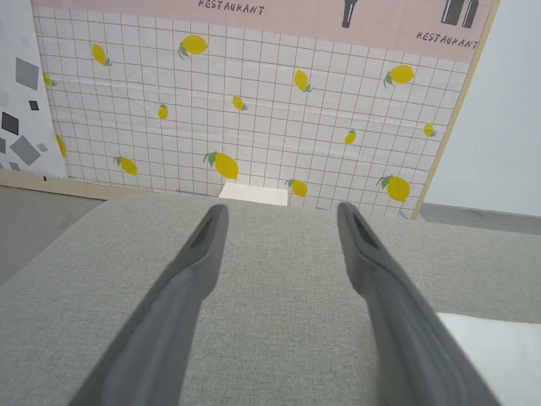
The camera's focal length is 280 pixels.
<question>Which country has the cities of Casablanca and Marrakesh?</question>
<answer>Morocco</answer>
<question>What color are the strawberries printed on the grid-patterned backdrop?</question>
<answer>The fruits printed on the backdrop are yellow lemons, not strawberries.</answer>
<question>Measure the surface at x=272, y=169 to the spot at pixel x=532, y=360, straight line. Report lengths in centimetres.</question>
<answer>78.7 cm</answer>
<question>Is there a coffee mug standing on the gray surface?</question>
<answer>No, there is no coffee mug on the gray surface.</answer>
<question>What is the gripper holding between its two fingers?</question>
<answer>Nothing</answer>
